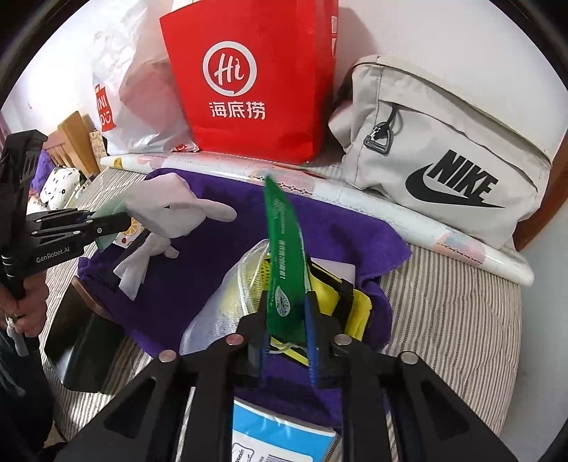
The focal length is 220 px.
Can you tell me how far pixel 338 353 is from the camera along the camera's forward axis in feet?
0.240

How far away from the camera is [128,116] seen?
251mm

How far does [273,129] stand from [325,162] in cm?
10.3

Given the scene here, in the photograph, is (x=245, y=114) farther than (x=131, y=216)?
Yes

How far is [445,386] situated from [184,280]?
0.246m

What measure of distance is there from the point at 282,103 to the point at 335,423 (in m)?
0.335

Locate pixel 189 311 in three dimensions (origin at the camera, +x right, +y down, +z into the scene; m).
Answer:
(-0.104, 0.073, 0.204)

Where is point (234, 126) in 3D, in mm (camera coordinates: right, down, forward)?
(-82, -175, 291)

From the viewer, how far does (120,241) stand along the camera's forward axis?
0.229 meters

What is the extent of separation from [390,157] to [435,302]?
0.582ft

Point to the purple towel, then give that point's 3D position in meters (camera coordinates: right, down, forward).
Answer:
[199, 277], at (-0.099, 0.040, 0.226)

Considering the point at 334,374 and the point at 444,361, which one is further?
the point at 444,361

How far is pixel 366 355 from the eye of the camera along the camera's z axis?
6.9 cm

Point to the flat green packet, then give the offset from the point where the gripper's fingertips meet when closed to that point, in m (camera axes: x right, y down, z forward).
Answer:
[284,248], offset (-0.003, -0.033, -0.014)

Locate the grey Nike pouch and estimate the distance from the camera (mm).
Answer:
[447,170], 188 mm

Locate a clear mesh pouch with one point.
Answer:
[227,298]

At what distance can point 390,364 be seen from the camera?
66 mm

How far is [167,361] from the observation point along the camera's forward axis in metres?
0.061

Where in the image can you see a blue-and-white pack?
[280,437]

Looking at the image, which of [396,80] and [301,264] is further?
[396,80]

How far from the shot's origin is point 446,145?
177 millimetres

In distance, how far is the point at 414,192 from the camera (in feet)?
0.735
